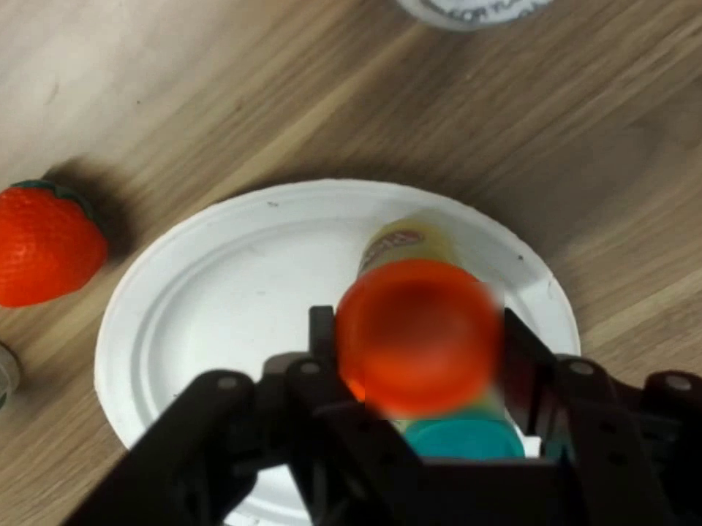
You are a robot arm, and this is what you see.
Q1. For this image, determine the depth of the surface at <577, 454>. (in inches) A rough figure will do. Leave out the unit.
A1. 4

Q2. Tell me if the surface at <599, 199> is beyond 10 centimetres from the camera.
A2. Yes

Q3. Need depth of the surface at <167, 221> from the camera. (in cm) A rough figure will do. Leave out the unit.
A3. 22

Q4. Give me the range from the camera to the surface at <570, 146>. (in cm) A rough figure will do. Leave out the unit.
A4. 21

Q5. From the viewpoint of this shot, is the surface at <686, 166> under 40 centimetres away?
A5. Yes

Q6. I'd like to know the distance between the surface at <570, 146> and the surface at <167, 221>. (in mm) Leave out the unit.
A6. 165

